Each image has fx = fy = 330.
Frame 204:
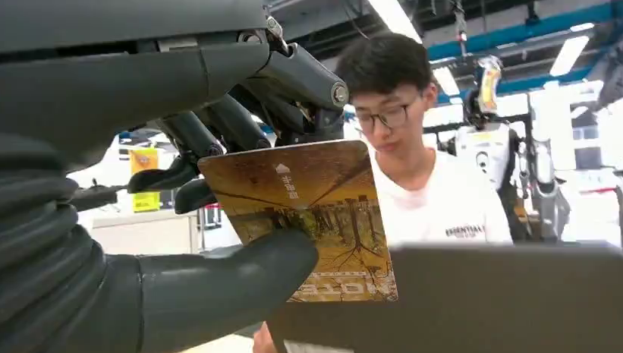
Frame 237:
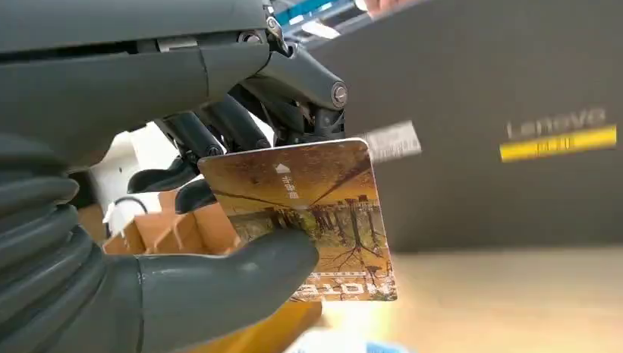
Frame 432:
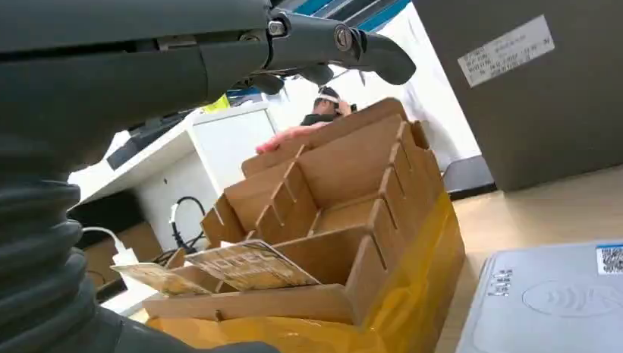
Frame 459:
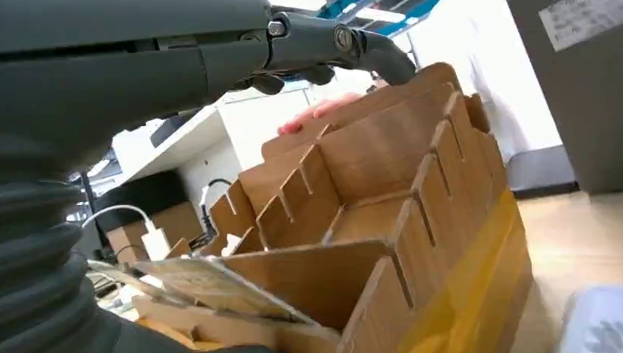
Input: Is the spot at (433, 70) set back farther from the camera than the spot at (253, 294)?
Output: yep
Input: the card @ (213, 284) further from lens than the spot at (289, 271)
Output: nope
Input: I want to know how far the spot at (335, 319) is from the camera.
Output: 0.126m
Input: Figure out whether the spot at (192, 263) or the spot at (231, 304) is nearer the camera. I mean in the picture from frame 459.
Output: the spot at (192, 263)
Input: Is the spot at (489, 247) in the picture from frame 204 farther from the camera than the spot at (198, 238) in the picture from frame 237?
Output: nope
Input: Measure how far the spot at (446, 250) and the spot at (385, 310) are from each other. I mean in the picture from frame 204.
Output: 0.064m
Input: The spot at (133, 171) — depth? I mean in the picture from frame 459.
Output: 0.864m
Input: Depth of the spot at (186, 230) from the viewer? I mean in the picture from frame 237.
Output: 0.314m
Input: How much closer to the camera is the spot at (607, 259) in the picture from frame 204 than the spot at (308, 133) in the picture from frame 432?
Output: 0.140m
